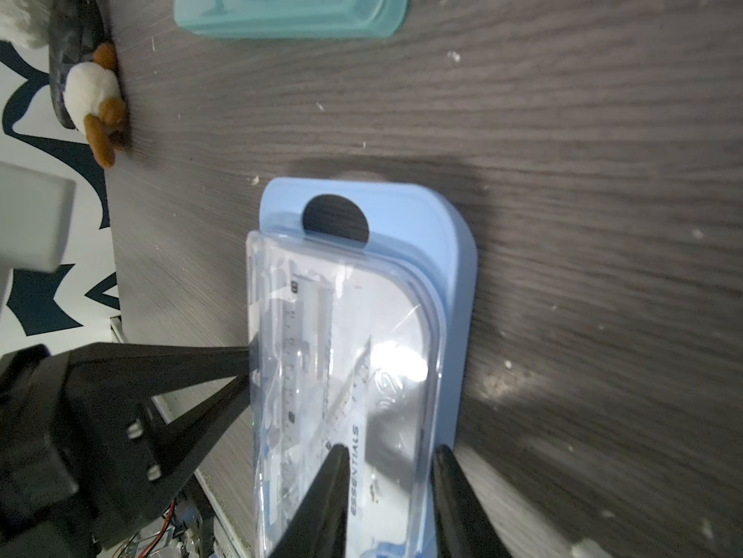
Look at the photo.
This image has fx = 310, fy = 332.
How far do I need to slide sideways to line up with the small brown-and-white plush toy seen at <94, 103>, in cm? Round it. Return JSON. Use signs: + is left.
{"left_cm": 30}

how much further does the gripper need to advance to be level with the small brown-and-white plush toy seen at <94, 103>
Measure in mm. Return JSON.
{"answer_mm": 280}

